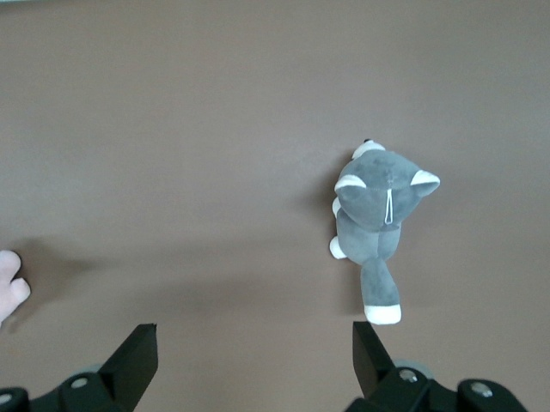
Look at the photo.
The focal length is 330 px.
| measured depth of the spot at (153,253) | 0.590 m |
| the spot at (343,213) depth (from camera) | 0.521 m |
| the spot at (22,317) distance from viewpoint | 0.594 m |
